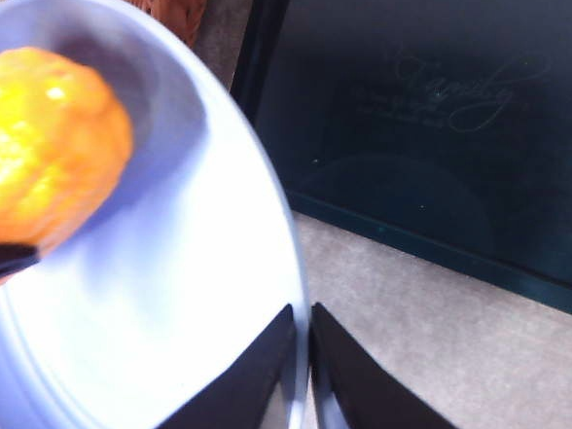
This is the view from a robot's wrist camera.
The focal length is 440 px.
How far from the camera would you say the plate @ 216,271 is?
Roughly 143 mm
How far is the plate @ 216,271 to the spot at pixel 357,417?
Roughly 83 mm
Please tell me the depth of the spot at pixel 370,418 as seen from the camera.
Roughly 68 mm
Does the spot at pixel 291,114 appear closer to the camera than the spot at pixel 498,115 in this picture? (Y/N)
N
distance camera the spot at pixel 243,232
Roughly 134 mm
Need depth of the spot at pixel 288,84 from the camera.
Roughly 269 mm
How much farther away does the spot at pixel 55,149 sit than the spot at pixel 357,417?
Roughly 58 mm
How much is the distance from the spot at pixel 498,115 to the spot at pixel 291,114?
Roughly 117 mm
